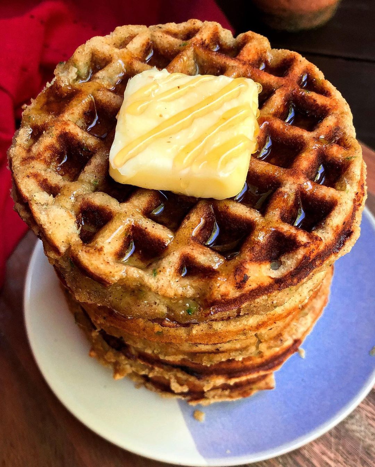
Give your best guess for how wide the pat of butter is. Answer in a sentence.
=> It measures about 3.7 centimetres.
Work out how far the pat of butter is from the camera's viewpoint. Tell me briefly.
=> 20.0 centimetres from the camera.
